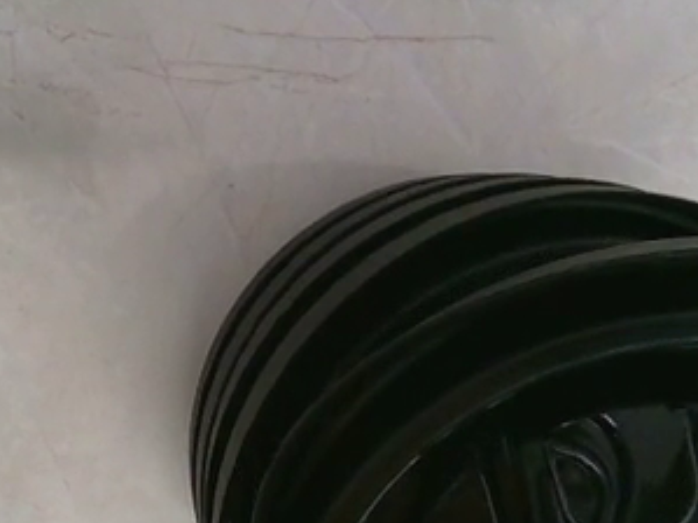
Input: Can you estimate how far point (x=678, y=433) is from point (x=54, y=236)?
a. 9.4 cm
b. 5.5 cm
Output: a.
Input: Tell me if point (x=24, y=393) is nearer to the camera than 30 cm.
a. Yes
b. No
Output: a.
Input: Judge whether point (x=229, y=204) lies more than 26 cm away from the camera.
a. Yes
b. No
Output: b.
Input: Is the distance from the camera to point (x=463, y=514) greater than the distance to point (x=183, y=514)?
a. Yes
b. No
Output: b.
